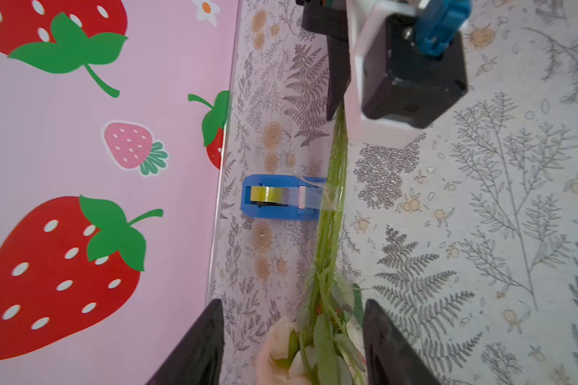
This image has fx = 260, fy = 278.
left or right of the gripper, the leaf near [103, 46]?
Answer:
left
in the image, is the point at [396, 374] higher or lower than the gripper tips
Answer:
lower
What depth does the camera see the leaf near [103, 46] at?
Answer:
14.0 inches
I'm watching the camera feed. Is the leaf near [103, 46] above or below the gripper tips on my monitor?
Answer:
above
